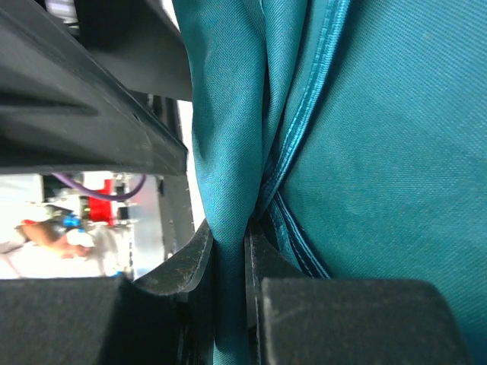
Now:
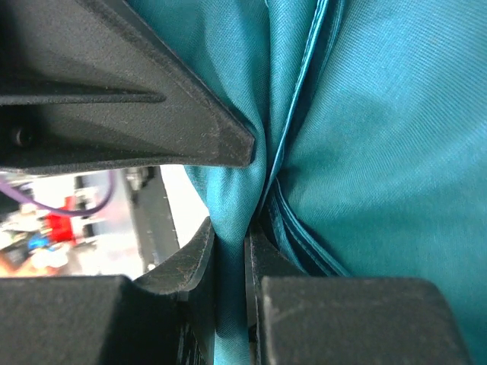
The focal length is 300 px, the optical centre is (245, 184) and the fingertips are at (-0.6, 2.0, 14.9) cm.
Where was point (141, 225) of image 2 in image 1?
[164, 214]
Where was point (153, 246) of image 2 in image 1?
[173, 236]
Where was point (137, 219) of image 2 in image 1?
[161, 208]
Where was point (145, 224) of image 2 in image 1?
[168, 214]
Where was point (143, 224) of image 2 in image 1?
[166, 214]
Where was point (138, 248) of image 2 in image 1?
[161, 236]
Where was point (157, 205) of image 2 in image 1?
[180, 196]
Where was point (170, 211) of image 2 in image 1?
[190, 203]
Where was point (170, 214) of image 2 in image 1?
[190, 206]
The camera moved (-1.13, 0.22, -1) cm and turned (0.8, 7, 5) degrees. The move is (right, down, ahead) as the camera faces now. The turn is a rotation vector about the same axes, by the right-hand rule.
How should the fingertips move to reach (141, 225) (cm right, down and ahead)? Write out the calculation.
Match in image 1: (164, 214)
Lens distortion: small, but there's too little parallax to triangulate reliably
Estimated depth ~ 33.9 cm
Right of the camera ~ -11.9 cm
Down from the camera ~ 4.7 cm
From the fingertips = (right, down, depth) - fingertips = (-11.9, 4.7, 33.9) - (-0.6, 2.0, 14.9) = (-11.3, 2.7, 19.0) cm
Between the fingers? no
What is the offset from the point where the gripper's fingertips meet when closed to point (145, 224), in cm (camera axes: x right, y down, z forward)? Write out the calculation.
Match in image 1: (168, 214)
Lens distortion: small
With the camera's turn undone = (168, 214) rotated by (-0.8, -7, -5) degrees = (131, 228)
Shift in x = 131 - 145 = -14 px
Pixels from centre = 131 - 245 = -114 px
Depth = (focal length * move right - pixels from centre * move ahead) / shift = (300 * (-1.13) - (-114) * (-1)) / (-14) = (-339 - 114) / (-14) = -453 / (-14) = 32.4 cm
Right of the camera = (x - centre x) * depth / focal length = (145 - 245) * 32.4 / 300 = -10.8 cm
Down from the camera = (y - centre y) * depth / focal length = (224 - 184) * 32.4 / 300 = 4.3 cm
From the fingertips = (right, down, depth) - fingertips = (-10.8, 4.3, 32.4) - (-0.6, 2.0, 14.9) = (-10.2, 2.3, 17.5) cm
Between the fingers? no
